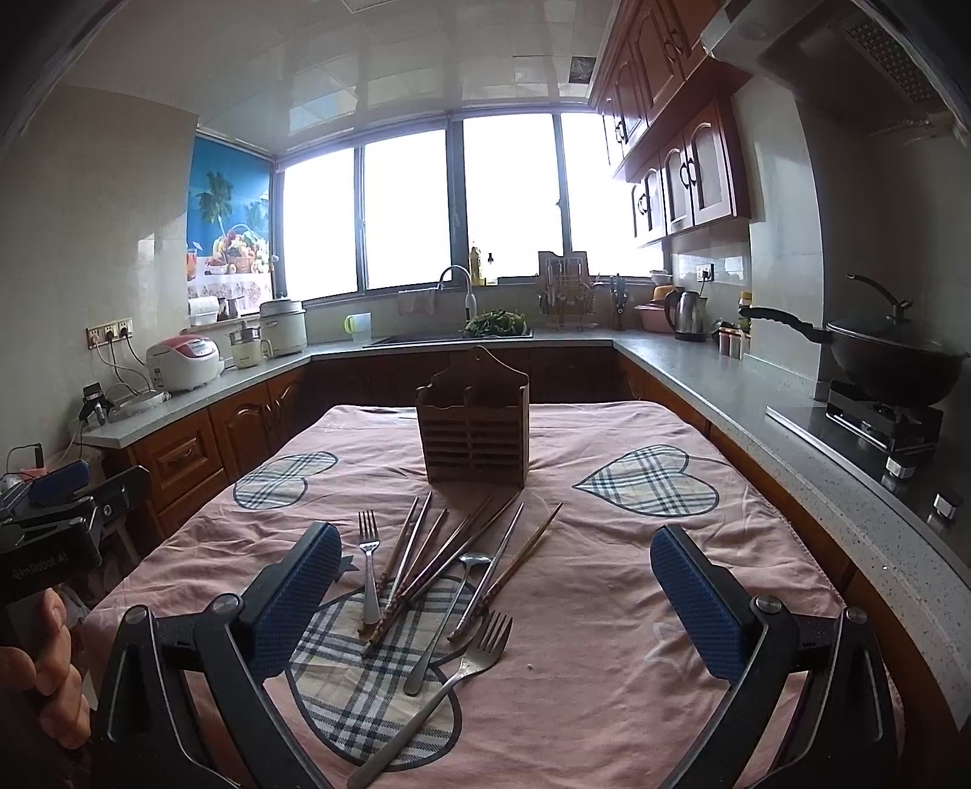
How far does the brown wooden utensil holder at (473, 409) lie from the point of view of this shot, in centimeters?
48.4 centimeters.

Give your best guess for how wide the brown wooden utensil holder at (473, 409) is. In centimeters, please.
14.9 centimeters.

What depth does the camera see the spoon at (473, 557) at, in centimeters?
36.0 centimeters.

Can you measure the spoon at (473, 557) to the brown wooden utensil holder at (473, 409), in centimeters?
19.6 centimeters.

